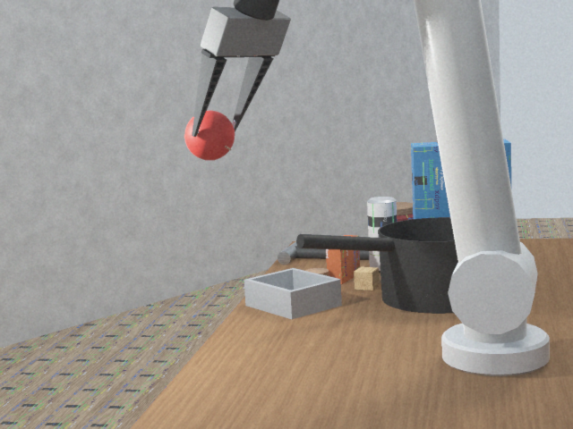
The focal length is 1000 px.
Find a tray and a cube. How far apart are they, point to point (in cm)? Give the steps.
Tray: at (294, 299), depth ≈ 156.7 cm
Cube: at (366, 278), depth ≈ 171.2 cm
Gap in the image plane ≈ 12.7 cm
Depth gap = 171.2 − 156.7 = 14.5 cm
Distance = √(gap in the image plane² + depth gap²) = √(12.7² + 14.5²) = 19.3 cm
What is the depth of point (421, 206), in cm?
177.1
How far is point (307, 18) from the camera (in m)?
5.285
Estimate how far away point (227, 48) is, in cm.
128.2
